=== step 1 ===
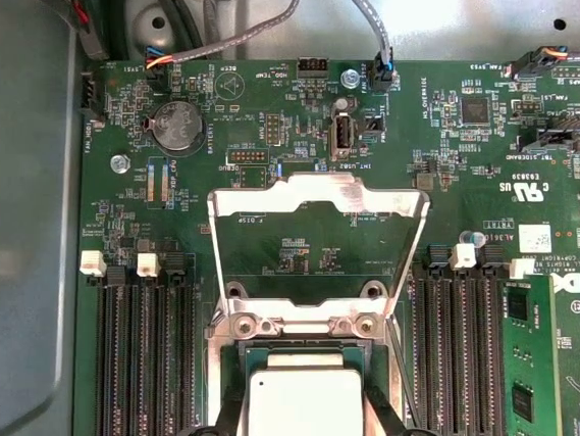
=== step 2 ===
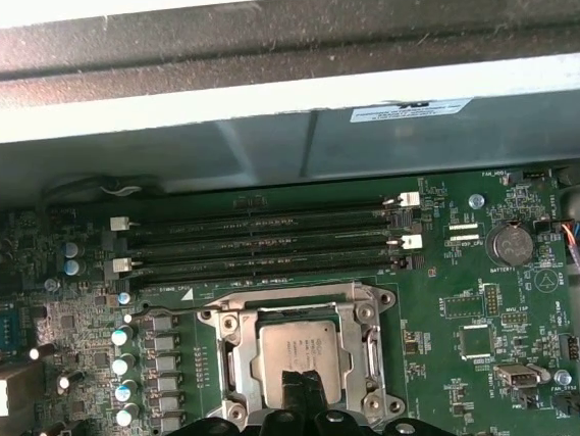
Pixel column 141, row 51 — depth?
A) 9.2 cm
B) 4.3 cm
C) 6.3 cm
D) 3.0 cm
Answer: C)
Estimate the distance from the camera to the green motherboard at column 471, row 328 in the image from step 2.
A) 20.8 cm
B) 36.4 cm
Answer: A)
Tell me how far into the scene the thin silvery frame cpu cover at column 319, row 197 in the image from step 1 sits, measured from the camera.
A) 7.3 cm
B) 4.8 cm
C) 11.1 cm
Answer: C)
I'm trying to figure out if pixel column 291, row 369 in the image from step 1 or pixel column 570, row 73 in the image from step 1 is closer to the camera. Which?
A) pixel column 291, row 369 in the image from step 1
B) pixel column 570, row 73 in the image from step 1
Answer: A)
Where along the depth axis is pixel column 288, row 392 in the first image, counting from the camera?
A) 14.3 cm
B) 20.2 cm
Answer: A)
